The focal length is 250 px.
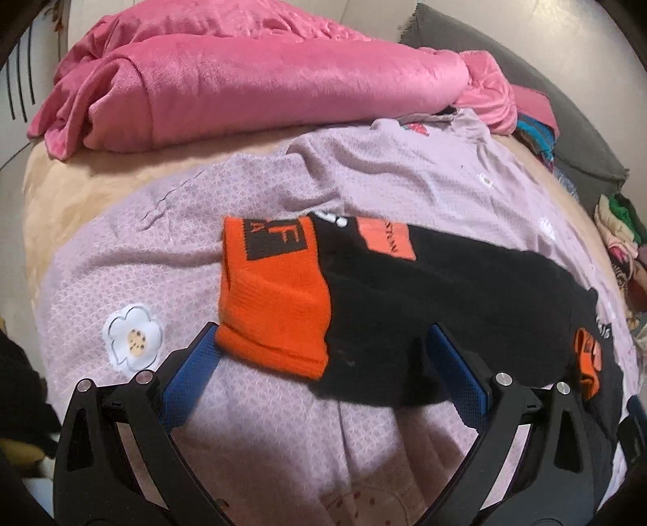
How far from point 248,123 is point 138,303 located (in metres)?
0.18

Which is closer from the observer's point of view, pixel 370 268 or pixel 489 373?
pixel 489 373

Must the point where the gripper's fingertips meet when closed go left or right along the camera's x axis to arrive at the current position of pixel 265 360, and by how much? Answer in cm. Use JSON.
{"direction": "left", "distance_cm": 2.3}

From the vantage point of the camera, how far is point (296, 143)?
0.544 feet

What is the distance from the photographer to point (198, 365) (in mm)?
82

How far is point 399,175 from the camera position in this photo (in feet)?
0.75

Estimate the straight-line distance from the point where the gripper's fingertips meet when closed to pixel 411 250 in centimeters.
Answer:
8.2

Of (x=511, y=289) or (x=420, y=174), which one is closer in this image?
(x=511, y=289)

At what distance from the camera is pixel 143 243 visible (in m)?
0.11

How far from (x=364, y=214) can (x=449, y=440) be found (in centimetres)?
16.1

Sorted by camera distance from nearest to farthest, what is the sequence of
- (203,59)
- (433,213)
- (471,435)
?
(471,435) < (203,59) < (433,213)

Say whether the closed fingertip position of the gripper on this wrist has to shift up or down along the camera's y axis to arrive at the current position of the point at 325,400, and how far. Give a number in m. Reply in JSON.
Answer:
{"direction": "down", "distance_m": 0.029}

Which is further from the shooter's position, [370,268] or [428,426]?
[370,268]

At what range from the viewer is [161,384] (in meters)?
0.06

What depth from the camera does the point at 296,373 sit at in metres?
0.10

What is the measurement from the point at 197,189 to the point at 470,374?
0.531 ft

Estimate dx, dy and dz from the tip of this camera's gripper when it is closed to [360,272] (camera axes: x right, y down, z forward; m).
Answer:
(0.021, -0.027, 0.005)

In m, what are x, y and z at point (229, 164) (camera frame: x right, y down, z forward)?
(-0.057, -0.057, 0.138)

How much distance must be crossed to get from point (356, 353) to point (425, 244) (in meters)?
0.11

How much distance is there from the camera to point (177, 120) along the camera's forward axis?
0.501 feet

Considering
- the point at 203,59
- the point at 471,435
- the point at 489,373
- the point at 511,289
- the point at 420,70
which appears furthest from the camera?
the point at 420,70

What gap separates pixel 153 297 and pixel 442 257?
0.615 feet

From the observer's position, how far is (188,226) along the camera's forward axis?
0.12m

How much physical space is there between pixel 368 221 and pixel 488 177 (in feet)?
1.08

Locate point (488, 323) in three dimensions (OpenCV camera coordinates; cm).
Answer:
(12.0, 4.8, 14.6)

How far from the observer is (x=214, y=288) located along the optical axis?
11.6 centimetres

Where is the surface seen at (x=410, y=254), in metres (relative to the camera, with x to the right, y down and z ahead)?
(0.060, -0.002, 0.164)
